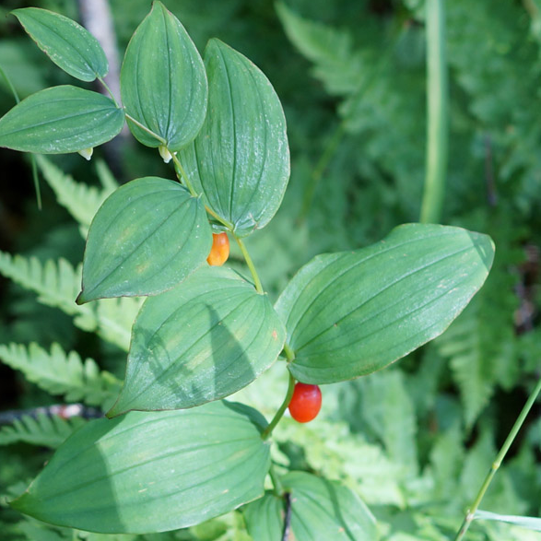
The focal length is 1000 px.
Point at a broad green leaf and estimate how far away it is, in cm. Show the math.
Pixel: (152, 471)
Endpoints: (12, 504), (268, 447)
Span in the image = √((268 − 12)² + (504 − 447)²) = 262 px
Real span ≈ 6.8 cm
Distance from the camera = focal length × real span / span in the image = 1000 × 6.8 / 262 = 26.0 cm
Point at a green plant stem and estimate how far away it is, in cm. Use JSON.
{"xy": [435, 100], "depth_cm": 39.7}
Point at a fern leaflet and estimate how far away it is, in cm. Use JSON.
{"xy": [66, 291], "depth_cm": 36.7}
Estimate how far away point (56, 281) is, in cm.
36.8
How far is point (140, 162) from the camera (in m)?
0.505
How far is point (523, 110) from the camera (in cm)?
47.6
